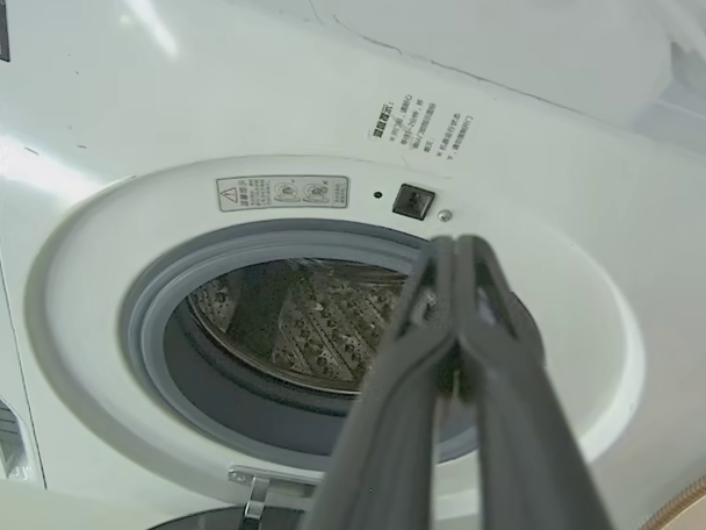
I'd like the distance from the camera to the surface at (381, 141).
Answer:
30.5 centimetres
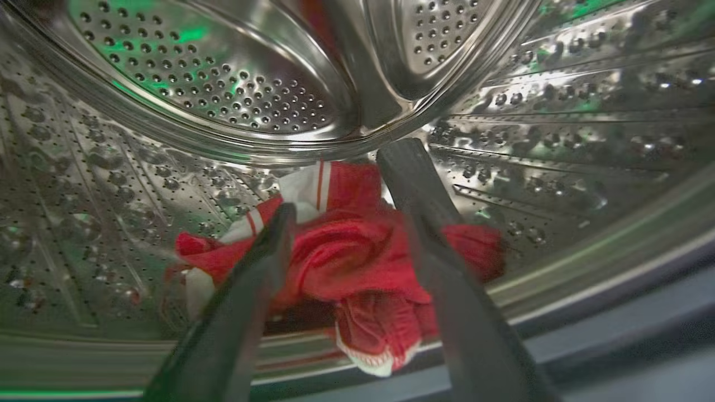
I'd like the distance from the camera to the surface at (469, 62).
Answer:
35.0 centimetres
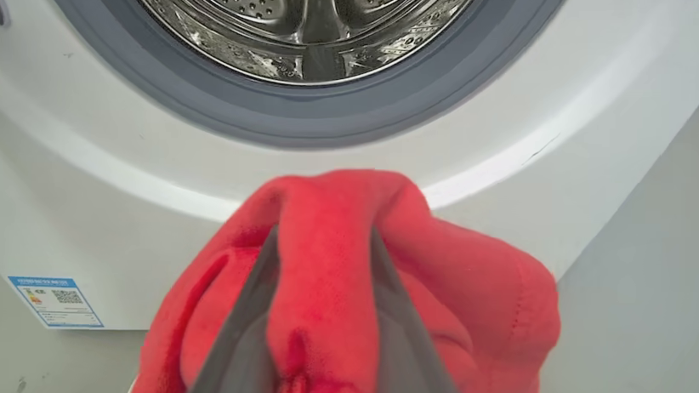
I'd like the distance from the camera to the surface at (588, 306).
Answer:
64.6 centimetres
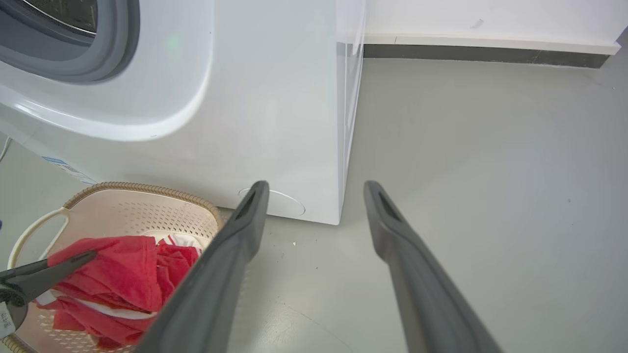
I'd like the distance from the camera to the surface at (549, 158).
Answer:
50.2 centimetres
